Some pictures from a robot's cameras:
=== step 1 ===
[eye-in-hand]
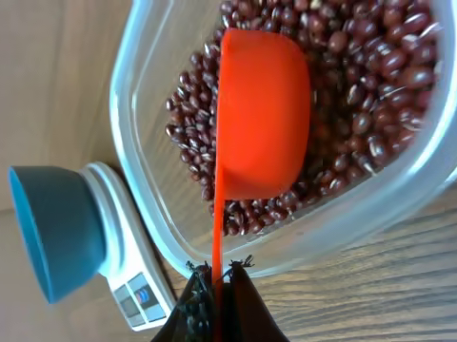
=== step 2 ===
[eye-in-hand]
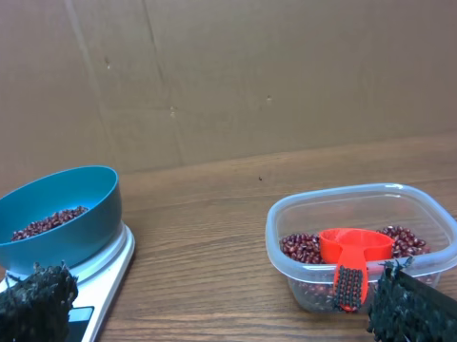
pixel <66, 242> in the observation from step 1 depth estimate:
31 cm
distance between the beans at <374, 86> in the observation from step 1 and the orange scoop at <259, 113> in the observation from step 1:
4 cm
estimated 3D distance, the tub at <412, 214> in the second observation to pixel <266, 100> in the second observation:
35 cm
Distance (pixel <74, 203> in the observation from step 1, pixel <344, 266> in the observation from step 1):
28 cm
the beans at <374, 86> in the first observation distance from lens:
10 cm
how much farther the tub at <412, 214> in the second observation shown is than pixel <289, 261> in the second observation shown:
6 cm
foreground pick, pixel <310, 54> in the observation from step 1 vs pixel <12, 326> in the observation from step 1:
pixel <310, 54> in the observation from step 1
